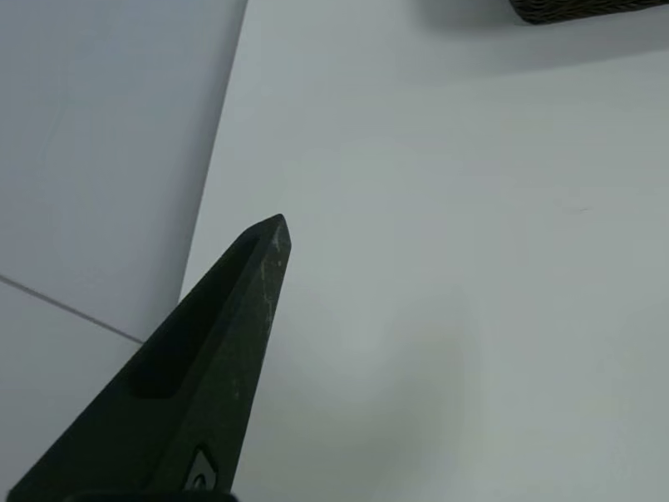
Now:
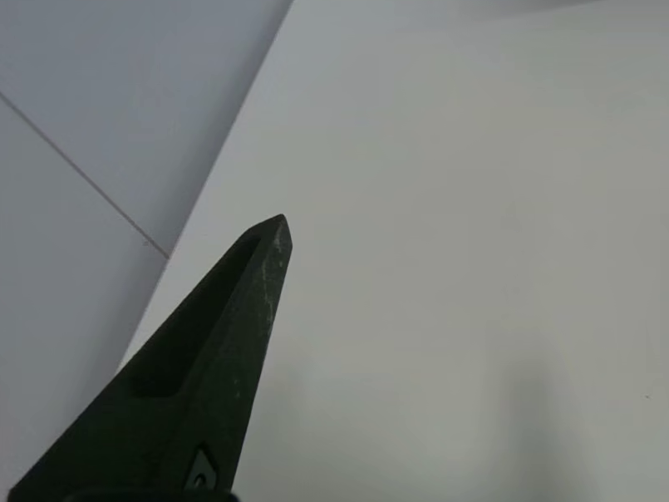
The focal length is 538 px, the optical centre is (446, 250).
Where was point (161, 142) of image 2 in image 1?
[138, 240]
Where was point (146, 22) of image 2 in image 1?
[106, 120]
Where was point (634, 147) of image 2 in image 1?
[593, 260]
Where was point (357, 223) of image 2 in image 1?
[343, 330]
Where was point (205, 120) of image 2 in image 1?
[174, 195]
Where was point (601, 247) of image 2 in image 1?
[563, 371]
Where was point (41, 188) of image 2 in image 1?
[41, 341]
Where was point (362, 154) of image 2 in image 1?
[339, 246]
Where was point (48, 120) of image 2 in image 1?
[35, 272]
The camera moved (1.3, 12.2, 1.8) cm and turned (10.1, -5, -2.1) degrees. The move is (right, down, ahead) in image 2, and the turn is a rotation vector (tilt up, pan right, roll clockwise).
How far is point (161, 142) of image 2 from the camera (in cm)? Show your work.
In image 1: (138, 240)
Lens distortion: small
Without the rotation = (138, 240) rotated by (-10.1, 5, 2.1) degrees = (194, 324)
Disparity in y = 324 − 142 = 182 px
Pixels from centre = 324 − 250 = 74 px
Depth = (focal length × move down − pixels from centre × move ahead) ÷ disparity = (538 × 12.2 − 74 × 1.8) ÷ 182 = (6563.6 − 133.2) ÷ 182 = 6430.4 ÷ 182 = 35.3 cm
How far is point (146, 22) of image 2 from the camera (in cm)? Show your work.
In image 1: (106, 120)
Lens distortion: small
Without the rotation = (106, 120) rotated by (-10.1, 5, 2.1) degrees = (179, 211)
Disparity in y = 211 − 22 = 189 px
Pixels from centre = 211 − 250 = -39 px
Depth = (focal length × move down − pixels from centre × move ahead) ÷ disparity = (538 × 12.2 − (-39) × 1.8) ÷ 189 = (6563.6 − (-70.2)) ÷ 189 = 6633.8 ÷ 189 = 35.1 cm
